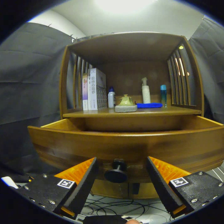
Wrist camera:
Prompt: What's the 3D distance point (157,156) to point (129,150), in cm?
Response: 4.7 cm

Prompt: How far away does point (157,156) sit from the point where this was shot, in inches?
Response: 5.3 in

